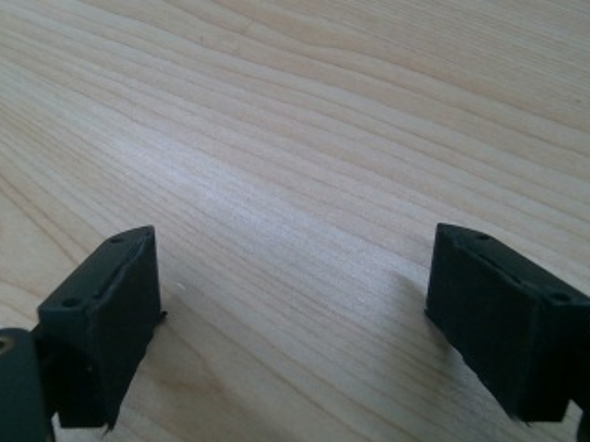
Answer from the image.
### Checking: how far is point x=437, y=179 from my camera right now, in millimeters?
134

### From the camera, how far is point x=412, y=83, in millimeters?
155

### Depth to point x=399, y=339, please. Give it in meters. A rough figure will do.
0.11

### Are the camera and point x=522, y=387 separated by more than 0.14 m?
No

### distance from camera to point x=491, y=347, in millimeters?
75

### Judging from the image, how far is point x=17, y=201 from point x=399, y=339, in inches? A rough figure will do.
5

